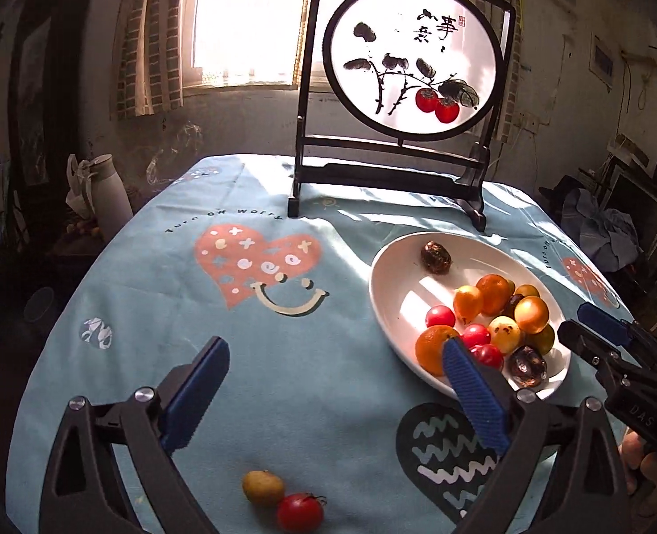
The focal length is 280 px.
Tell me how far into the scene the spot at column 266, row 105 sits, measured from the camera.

895 millimetres

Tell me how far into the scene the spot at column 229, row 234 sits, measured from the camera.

337 millimetres

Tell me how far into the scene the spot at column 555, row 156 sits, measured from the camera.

959 millimetres

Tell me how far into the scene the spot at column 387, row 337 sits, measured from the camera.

214 millimetres

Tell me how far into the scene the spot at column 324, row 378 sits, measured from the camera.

217 millimetres

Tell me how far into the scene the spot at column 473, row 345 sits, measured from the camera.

217 millimetres

